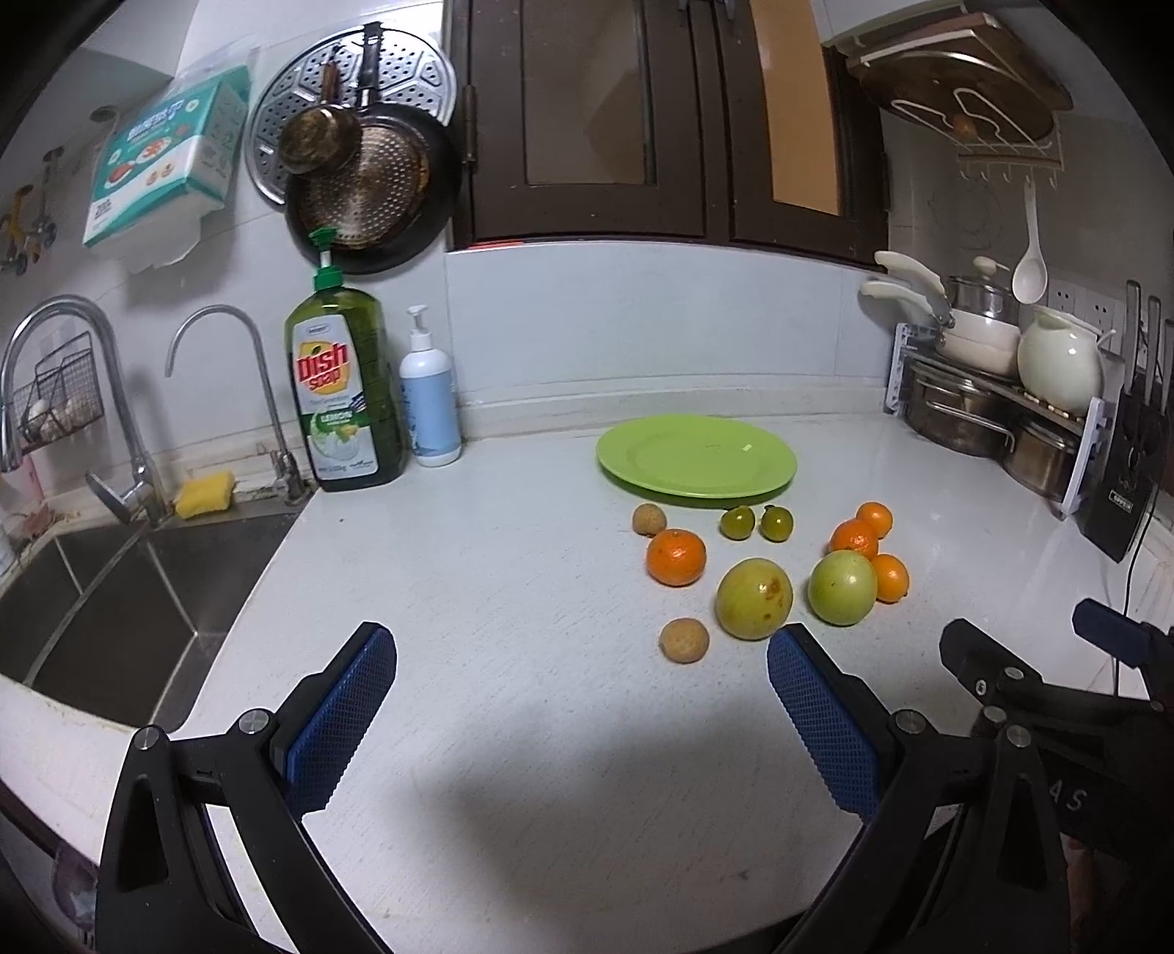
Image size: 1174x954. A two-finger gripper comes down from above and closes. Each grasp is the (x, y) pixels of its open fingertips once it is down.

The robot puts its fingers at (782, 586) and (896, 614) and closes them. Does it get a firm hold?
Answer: Yes

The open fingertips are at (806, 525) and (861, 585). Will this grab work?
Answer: No

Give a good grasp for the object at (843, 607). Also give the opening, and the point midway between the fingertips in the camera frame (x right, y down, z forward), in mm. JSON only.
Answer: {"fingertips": [[792, 586], [887, 610]], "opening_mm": 73, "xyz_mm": [175, 68, 265]}

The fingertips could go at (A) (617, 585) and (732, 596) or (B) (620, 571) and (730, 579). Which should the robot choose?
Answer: B

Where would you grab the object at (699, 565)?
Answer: [[629, 574], [721, 569]]

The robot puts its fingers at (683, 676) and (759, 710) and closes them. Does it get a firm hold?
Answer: No

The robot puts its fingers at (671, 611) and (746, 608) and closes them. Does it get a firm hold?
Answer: No

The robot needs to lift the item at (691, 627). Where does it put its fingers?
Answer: [[650, 636], [718, 660]]

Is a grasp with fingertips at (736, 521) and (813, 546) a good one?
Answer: No

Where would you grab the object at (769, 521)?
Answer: [[747, 514], [794, 553]]

